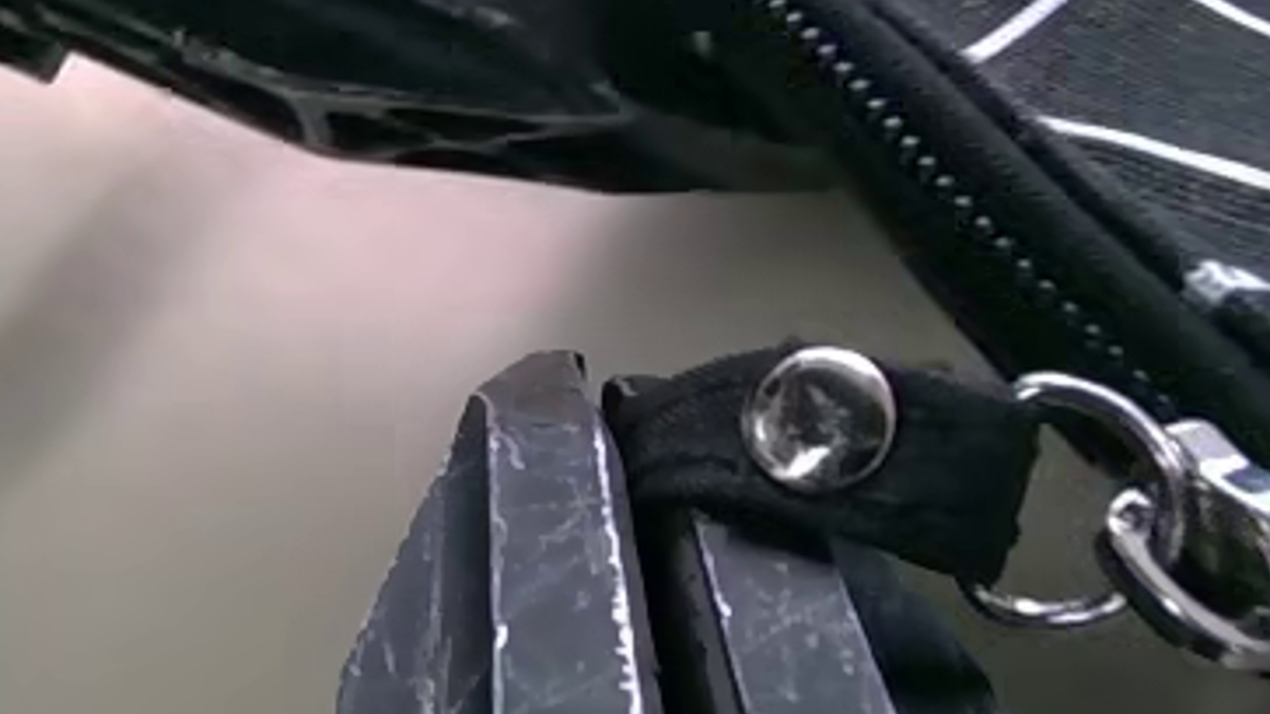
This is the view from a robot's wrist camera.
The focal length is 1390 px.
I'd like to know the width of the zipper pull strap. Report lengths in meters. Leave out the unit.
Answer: 0.011
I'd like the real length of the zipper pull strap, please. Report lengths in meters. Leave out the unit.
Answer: 0.024
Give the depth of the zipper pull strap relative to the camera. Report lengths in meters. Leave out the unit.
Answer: 0.072
